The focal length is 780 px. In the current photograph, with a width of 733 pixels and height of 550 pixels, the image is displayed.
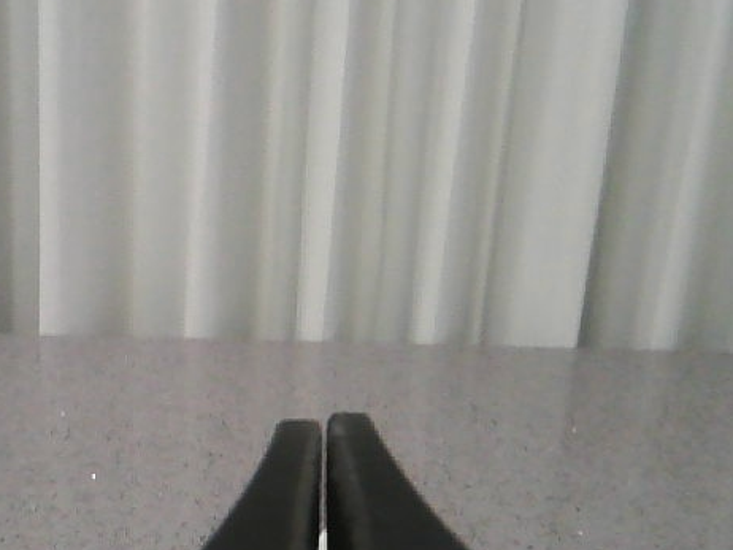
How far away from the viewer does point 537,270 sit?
0.854m

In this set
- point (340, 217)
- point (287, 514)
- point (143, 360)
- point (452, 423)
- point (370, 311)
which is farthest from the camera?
point (370, 311)

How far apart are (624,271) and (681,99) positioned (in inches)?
7.44

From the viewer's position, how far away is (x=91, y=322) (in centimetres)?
79.6

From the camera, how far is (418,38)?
0.781 metres

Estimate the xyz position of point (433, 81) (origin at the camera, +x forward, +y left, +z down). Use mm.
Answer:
(786, -67, -192)

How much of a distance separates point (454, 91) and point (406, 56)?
0.061 meters

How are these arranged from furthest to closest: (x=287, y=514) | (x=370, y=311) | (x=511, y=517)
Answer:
1. (x=370, y=311)
2. (x=511, y=517)
3. (x=287, y=514)

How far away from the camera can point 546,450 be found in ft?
2.026

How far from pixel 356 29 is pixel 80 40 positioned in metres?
0.259

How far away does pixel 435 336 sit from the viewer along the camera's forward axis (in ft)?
2.760

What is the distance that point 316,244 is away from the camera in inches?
31.39

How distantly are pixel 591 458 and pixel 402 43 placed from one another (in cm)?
42.8

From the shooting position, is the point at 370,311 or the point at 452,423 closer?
the point at 452,423

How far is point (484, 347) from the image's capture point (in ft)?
2.747

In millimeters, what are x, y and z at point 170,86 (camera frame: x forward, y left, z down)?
(759, 191, -185)

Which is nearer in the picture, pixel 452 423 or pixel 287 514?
pixel 287 514

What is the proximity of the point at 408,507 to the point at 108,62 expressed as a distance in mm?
743

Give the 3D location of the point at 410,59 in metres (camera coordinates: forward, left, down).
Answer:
(0.787, -0.043, -0.215)

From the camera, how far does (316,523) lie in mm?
91

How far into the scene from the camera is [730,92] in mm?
836

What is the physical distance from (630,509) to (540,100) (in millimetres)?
432

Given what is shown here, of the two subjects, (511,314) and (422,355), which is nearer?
(422,355)
